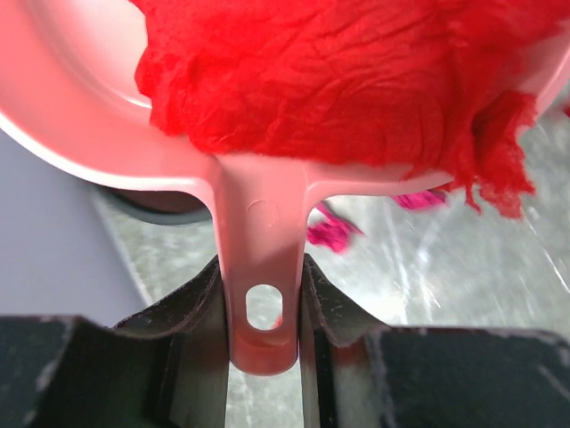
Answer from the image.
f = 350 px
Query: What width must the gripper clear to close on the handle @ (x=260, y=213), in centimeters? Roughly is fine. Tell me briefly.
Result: About 3 cm across.
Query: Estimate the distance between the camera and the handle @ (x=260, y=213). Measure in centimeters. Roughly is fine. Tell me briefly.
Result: About 11 cm from the camera.
